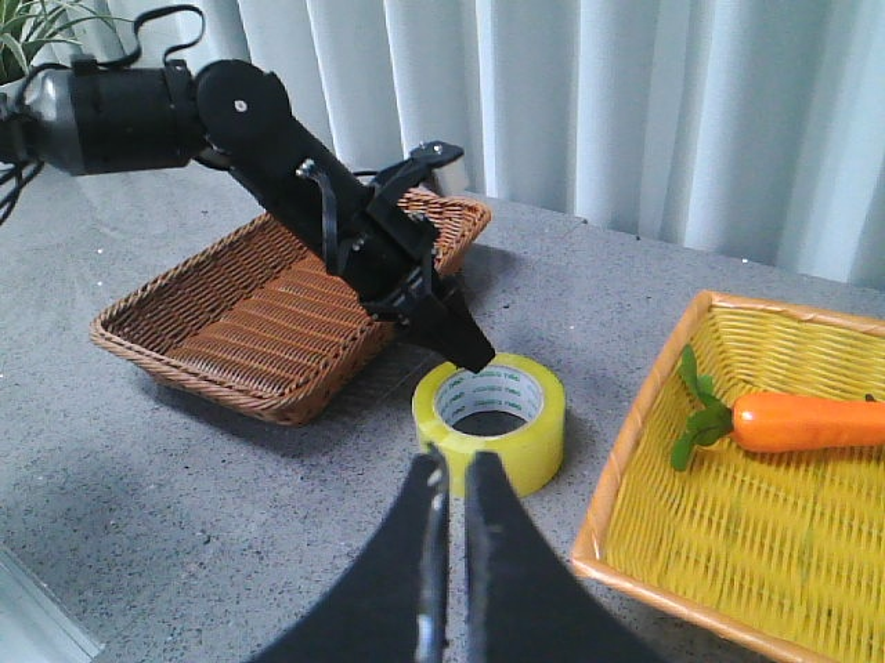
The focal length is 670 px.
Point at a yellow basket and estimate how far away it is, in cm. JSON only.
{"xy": [754, 546], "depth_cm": 41.4}
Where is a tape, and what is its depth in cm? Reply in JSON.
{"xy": [515, 386], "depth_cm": 52.8}
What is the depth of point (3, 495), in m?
0.52
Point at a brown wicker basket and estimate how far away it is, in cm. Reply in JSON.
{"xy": [246, 328], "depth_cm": 65.4}
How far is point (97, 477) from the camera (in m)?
0.53
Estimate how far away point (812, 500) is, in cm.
43.7
